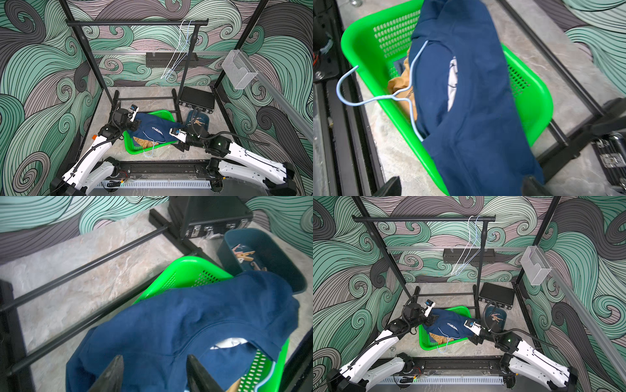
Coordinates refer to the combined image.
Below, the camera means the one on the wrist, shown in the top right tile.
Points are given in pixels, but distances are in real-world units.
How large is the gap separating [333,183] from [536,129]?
36.9 centimetres

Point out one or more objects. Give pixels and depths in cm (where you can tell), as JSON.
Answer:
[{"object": "green basket", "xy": [363, 37], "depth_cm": 26.9}, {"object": "light blue wire hanger", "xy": [354, 104]}, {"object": "mustard-tan t-shirt", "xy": [401, 85]}]

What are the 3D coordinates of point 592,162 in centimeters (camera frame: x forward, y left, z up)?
(37.3, -30.6, -15.2)

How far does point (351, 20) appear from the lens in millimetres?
388

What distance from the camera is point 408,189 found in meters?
0.249

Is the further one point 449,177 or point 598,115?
point 598,115

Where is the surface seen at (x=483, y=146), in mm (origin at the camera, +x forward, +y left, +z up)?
(206, -20, -66)

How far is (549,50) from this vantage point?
1.592 feet

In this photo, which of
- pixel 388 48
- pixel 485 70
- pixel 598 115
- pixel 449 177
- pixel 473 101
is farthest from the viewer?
pixel 598 115

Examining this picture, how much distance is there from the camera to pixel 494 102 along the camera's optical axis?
0.237 metres

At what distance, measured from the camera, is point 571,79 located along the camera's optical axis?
17.79 inches

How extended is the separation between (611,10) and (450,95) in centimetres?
60.2

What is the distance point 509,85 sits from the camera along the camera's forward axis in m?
0.267

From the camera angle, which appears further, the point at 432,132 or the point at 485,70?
the point at 485,70

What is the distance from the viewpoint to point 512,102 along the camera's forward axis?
252 millimetres

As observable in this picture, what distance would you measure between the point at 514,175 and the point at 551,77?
37.2 cm

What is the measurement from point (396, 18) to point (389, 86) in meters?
0.141

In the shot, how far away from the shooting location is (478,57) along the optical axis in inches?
10.18
